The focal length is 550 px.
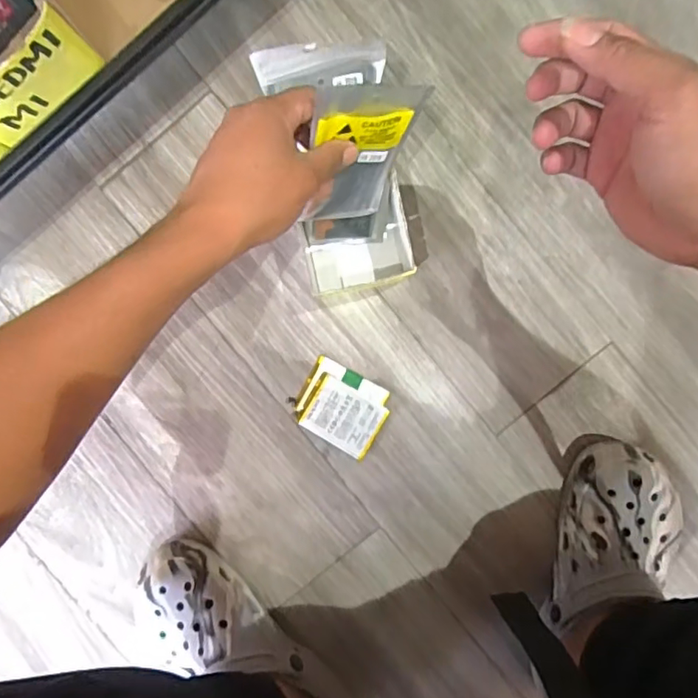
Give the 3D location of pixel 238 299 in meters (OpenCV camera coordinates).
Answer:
(-0.113, -0.050, 0.567)

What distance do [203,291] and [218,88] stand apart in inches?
8.14

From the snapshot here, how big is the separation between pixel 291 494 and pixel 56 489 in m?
0.246

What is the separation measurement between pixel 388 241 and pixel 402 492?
25.8 cm

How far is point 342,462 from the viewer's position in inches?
22.59

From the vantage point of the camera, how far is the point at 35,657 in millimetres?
621

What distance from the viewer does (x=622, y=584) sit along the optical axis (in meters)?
0.506

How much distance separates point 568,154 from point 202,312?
14.69 inches

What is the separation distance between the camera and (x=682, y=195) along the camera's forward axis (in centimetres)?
26.5

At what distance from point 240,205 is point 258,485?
34.7 centimetres

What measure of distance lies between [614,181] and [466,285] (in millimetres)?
242

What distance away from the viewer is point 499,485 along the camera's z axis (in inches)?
22.52

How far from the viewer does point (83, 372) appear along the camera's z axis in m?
0.277

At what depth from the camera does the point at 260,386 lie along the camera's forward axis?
57.6 centimetres

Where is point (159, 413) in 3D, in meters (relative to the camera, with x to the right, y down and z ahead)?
(-0.199, 0.068, 0.578)

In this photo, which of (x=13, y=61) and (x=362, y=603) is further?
(x=362, y=603)

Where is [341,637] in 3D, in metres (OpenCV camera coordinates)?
(-0.007, 0.300, 0.576)

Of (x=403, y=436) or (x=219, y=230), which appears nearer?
(x=219, y=230)

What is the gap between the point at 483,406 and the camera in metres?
0.568

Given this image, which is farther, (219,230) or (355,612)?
(355,612)

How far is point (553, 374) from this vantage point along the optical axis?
565mm
